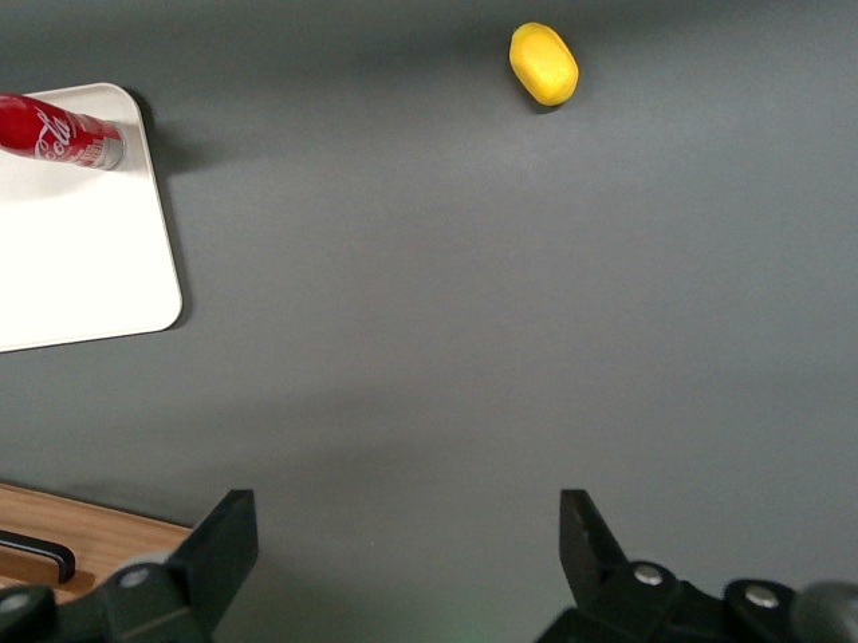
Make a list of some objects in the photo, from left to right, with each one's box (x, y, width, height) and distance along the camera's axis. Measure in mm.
red coca-cola bottle: [0, 94, 125, 76], 442 mm
white tray: [0, 83, 181, 269], 583 mm
wooden drawer: [0, 484, 190, 119], 572 mm
yellow lemon: [509, 23, 70, 83], 508 mm

